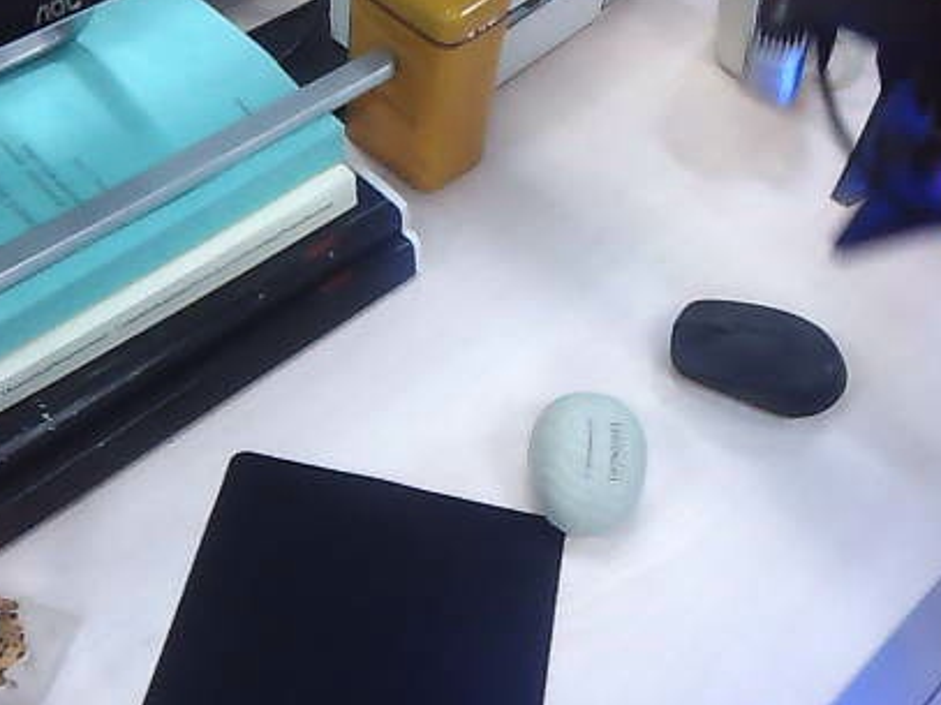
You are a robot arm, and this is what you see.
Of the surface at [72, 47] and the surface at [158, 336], the surface at [158, 336] is lower.
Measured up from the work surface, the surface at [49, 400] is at 4.8 centimetres.
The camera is 48.9 centimetres above the work surface.
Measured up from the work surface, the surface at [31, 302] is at 9.3 centimetres.
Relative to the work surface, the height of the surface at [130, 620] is 0.0 centimetres.
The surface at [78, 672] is 0.0 centimetres above the work surface.
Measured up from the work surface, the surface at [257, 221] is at 7.1 centimetres.
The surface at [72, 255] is 9.6 centimetres above the work surface.
